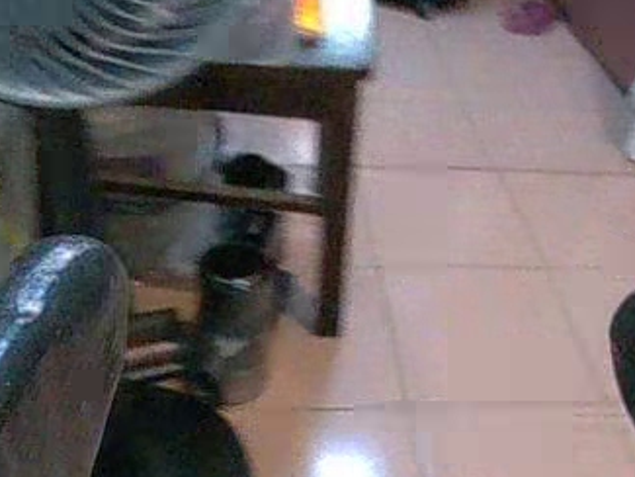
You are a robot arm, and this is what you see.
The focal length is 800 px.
**Looking at this photo, what's the depth of point x=348, y=298, in centimetres? No need to be exact. Just the number.**
115

**What is the distance between the camera and point x=112, y=86, in centimetres? No need to be exact. Just the number.**
46

**What distance is point x=196, y=36 from the camera at, in centimetres? No need to be exact. Just the number.**
47

**Report the depth value at point x=436, y=372. I need it in centimetres. No need to be exact. Just the number.**
106

**What's the depth of point x=325, y=438 in this frame, in centimetres? No need to be exact. Just the number.**
96

**What's the distance between point x=374, y=391 and point x=485, y=458, in centimetres? No need to be exact. Just the number.**
16

**Judging from the image, how far is point x=325, y=438 from point x=436, y=372, in centimetres? No need to be exact. Just the number.**
19

**Distance of point x=485, y=458 from camera < 200 cm? Reply YES or NO.**
YES

